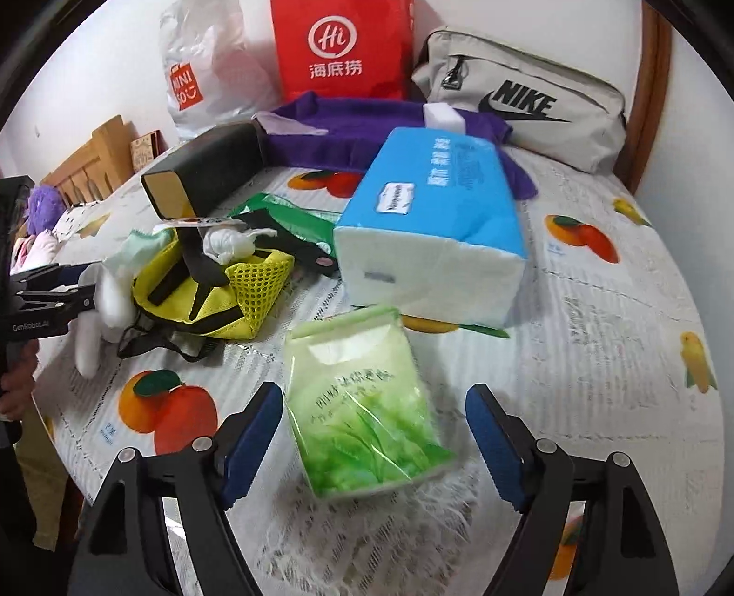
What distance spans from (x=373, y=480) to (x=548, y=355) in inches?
4.52

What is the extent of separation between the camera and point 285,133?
0.314m

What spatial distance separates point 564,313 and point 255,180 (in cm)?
31.1

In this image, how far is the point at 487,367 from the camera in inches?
5.23

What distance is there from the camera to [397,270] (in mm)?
133

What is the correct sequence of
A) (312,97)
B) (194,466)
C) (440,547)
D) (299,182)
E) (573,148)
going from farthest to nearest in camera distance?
(312,97), (573,148), (299,182), (440,547), (194,466)

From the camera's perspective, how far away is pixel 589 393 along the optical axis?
0.382ft

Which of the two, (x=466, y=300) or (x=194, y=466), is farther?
(x=466, y=300)

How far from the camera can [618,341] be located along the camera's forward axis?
0.135 m

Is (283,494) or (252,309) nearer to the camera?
(283,494)

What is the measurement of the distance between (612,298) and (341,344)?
0.664ft

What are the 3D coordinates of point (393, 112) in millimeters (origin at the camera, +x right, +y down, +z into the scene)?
(39, -293, 381)

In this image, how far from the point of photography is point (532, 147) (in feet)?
1.103

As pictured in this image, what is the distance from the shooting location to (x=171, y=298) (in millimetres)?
152

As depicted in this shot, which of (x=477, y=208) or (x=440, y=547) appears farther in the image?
(x=477, y=208)

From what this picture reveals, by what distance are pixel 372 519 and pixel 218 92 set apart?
603 mm

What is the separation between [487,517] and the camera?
3.38 inches

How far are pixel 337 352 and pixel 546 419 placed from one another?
4.20 inches

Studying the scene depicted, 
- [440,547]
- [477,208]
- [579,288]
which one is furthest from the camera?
[579,288]

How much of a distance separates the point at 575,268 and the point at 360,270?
16.8cm

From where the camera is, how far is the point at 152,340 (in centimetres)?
13.5

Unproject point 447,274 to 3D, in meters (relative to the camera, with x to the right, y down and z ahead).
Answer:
(0.037, -0.011, 0.127)

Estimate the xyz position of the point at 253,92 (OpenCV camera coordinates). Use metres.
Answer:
(-0.215, -0.388, 0.405)
